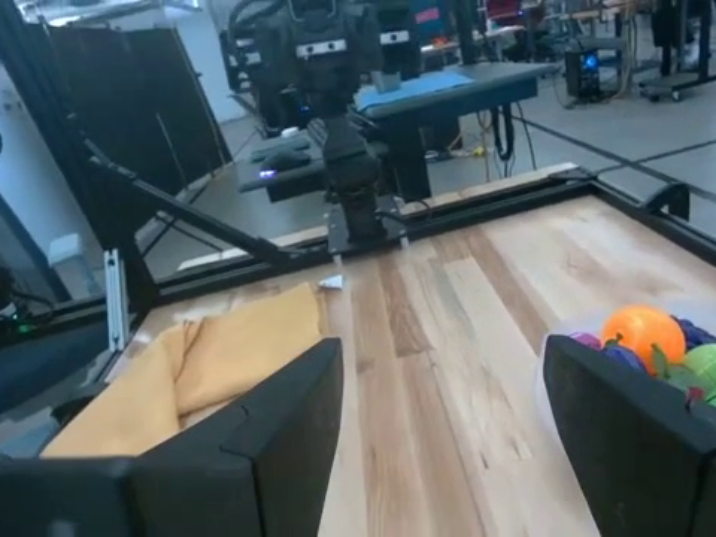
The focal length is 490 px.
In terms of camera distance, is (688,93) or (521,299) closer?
(521,299)

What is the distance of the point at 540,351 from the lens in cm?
45.1

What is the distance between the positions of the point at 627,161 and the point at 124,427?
352.8cm

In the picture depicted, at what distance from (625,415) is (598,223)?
66.4 centimetres

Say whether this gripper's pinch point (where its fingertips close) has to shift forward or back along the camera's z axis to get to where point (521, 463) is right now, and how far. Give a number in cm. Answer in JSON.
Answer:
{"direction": "forward", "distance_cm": 24.2}

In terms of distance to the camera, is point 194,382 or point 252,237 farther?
point 252,237

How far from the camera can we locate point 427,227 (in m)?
0.766

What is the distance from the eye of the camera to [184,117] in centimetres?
522.4

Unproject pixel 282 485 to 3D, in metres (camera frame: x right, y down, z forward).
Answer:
(-0.010, 0.030, 0.069)

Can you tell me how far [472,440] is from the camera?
0.381 m

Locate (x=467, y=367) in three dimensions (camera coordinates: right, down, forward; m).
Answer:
(0.106, 0.096, 0.462)

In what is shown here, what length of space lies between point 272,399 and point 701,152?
384.6 cm

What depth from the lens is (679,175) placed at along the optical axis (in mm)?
2830

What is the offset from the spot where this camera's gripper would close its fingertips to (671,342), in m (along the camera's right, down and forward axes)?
(0.195, 0.031, 0.206)

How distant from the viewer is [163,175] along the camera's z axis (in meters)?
4.820

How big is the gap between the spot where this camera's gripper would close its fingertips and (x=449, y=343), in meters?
0.408

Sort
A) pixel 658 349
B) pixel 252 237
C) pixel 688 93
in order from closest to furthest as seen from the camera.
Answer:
pixel 658 349, pixel 252 237, pixel 688 93

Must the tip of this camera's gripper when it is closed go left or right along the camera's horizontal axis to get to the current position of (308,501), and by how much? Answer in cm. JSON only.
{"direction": "left", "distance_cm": 2.8}

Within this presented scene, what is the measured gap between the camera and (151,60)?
496.7cm

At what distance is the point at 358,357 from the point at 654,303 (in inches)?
12.24

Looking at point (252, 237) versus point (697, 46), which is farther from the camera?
point (697, 46)

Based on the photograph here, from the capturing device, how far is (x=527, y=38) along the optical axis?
17.547ft

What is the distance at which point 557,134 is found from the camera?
417.2 centimetres

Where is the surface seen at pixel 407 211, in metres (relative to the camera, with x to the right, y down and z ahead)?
(0.090, -0.101, 0.856)

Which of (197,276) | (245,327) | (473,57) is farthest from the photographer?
(473,57)

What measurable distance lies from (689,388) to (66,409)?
62.8cm

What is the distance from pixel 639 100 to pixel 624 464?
5459mm
